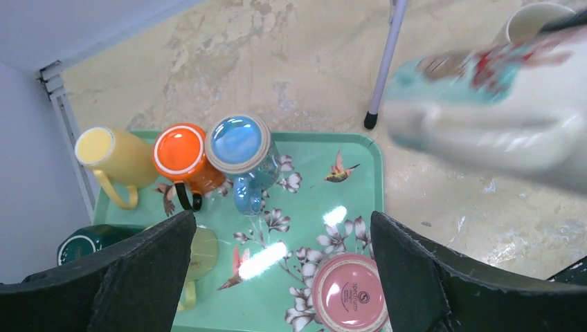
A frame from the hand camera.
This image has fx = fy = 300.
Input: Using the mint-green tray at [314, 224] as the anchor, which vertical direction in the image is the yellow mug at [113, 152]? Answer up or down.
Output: up
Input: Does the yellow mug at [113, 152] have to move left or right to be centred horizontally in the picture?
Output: right
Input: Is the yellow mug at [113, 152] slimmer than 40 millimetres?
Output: No.
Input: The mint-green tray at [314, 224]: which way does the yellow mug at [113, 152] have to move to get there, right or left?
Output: right
